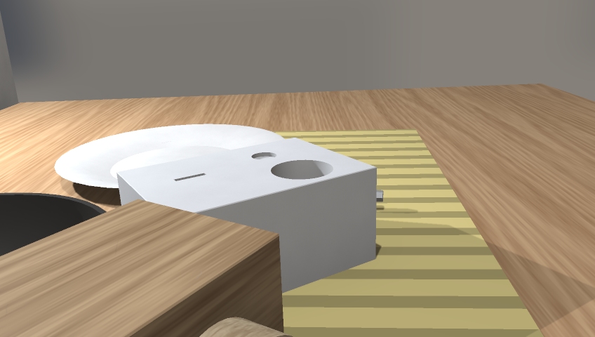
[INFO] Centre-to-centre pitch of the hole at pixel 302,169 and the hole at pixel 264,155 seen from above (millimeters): 43
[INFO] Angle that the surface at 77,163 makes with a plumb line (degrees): 73
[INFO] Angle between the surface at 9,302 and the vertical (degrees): 90
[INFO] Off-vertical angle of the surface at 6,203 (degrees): 2
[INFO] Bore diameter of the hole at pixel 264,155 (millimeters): 18
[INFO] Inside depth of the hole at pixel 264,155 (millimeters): 3
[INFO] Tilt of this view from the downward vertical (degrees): 72
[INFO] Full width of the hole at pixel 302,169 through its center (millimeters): 41
